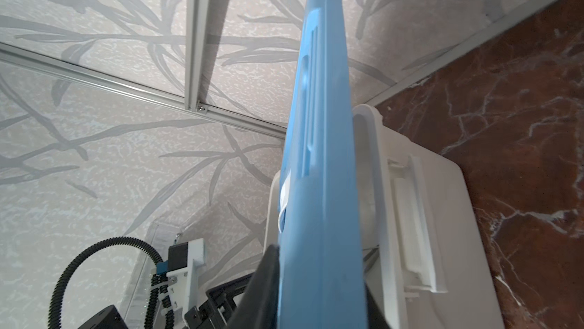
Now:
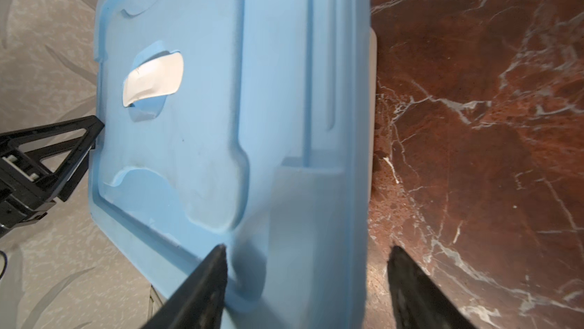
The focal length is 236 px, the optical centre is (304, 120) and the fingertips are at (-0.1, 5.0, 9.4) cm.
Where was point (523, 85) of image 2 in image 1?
out of view
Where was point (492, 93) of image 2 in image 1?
[573, 202]
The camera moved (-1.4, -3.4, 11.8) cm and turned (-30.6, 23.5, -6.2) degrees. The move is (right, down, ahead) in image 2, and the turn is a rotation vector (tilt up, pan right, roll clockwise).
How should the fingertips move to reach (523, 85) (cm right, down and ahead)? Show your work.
Same point in image 1: out of view, so can't triangulate
Estimated depth ≈ 18.0 cm
Right of the camera ≈ 16.8 cm
Down from the camera ≈ -2.5 cm
Offset = (right, down, depth) - fingertips = (16.8, -2.5, 18.0) - (-0.1, 5.0, 9.4) = (16.9, -7.5, 8.6) cm
Between the fingers? no
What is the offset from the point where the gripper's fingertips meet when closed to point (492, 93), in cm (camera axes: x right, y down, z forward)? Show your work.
Same point in image 1: (573, 202)
Lens distortion: small
With the camera's turn undone = (573, 202) rotated by (30.6, -23.5, 6.2) degrees = (408, 83)
Parallax in x = 408 - 492 = -84 px
Pixels from centre = 408 - 304 = 104 px
Depth = (focal length × move right - pixels from centre × move ahead) / parallax = (236 × (-1.4) - 104 × 11.8) / (-84) = (-330.4 - 1227.2) / (-84) = -1557.6 / (-84) = 18.5 cm
Right of the camera ≈ 14.8 cm
Down from the camera ≈ -2.0 cm
Offset = (right, down, depth) - fingertips = (14.8, -2.0, 18.5) - (-0.1, 5.0, 9.4) = (14.9, -7.0, 9.1) cm
Between the fingers? no
